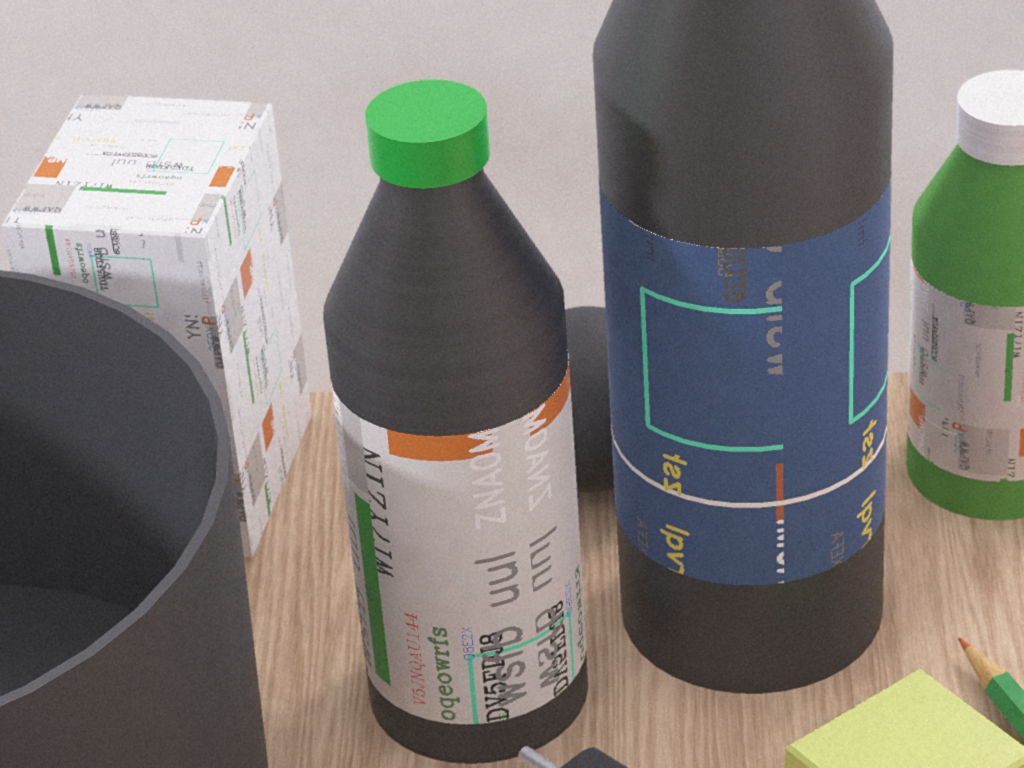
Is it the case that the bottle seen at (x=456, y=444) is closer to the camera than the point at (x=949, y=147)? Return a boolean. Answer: True
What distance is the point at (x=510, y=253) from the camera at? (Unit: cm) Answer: 71.9
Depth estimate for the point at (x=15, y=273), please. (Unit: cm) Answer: 79.6
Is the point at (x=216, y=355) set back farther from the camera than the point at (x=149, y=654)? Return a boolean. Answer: True
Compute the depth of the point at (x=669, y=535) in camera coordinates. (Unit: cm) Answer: 78.6
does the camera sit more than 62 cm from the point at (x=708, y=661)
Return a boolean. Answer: True
